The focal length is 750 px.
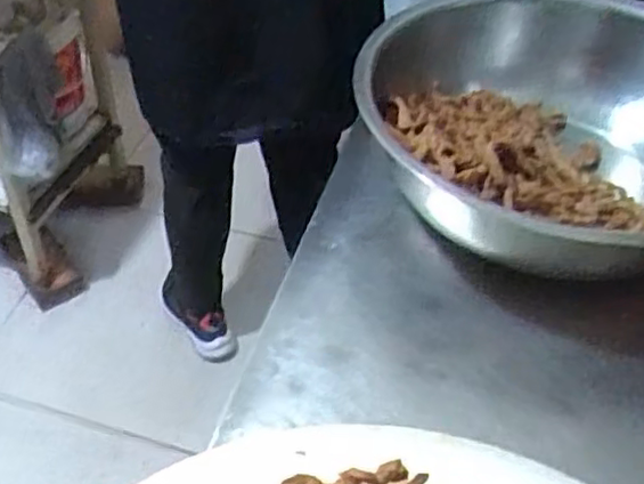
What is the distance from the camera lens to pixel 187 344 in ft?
5.142

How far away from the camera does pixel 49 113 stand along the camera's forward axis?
1.416m

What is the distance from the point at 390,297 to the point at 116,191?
4.841 ft

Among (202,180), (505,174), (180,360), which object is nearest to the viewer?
(505,174)

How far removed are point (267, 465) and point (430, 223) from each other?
1.107ft

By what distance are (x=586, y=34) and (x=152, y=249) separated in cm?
108.4

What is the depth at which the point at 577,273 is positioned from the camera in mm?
677

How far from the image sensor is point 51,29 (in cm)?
153.5

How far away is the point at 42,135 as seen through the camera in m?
1.417

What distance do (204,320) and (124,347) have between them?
190 mm

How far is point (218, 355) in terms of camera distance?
1.564 metres

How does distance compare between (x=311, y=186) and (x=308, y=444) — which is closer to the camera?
(x=308, y=444)

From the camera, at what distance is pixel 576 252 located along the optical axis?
25.36 inches

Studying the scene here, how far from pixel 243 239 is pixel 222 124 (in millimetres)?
701

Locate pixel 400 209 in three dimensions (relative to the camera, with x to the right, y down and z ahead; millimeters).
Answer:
(75, -31, 732)

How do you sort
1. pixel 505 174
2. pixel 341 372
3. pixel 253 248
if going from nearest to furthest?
pixel 341 372, pixel 505 174, pixel 253 248

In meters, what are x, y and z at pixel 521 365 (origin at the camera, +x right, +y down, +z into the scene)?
(0.155, 0.097, 0.605)

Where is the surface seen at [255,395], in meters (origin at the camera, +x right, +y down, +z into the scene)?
(-0.052, 0.120, 0.583)

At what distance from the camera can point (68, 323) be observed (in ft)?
5.464

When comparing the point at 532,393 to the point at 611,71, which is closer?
the point at 532,393

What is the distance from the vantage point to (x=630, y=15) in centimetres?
81.3

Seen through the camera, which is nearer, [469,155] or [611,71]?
[469,155]

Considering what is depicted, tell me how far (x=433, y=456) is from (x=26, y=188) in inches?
49.65
